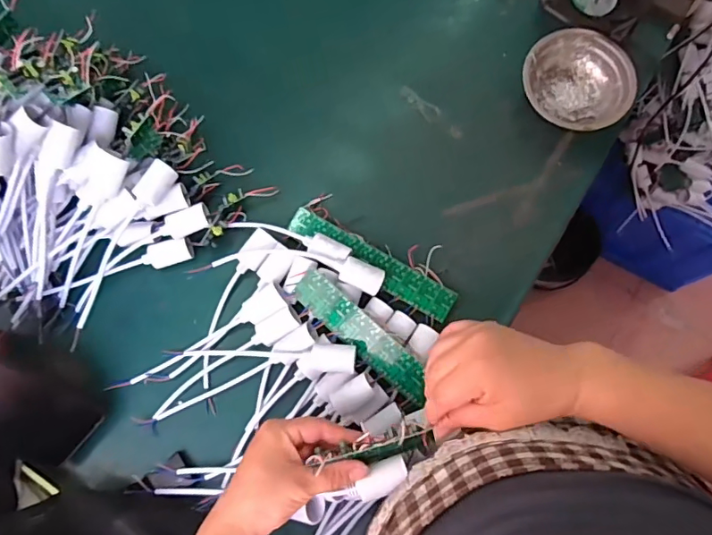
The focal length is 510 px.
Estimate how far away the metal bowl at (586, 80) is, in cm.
61.4
